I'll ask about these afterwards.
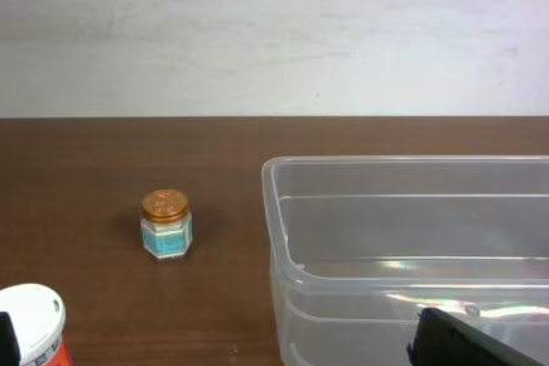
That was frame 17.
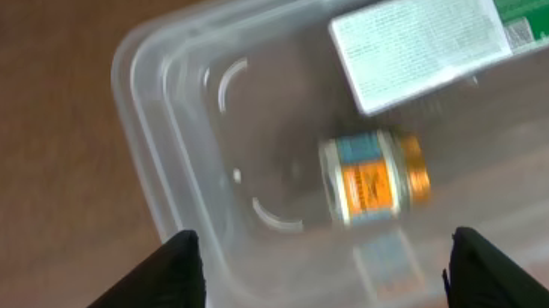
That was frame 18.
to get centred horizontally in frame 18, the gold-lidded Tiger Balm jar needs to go left.
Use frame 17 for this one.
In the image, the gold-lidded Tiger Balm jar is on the left.
